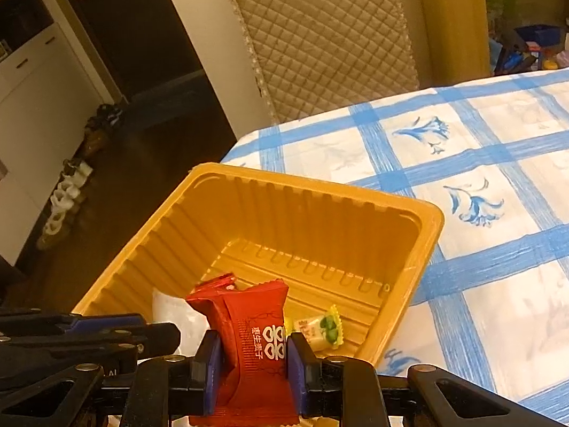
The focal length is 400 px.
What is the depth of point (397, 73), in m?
0.961
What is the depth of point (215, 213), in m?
0.351
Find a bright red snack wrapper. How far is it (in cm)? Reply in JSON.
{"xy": [253, 395], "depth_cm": 13.2}
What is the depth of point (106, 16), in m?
2.437
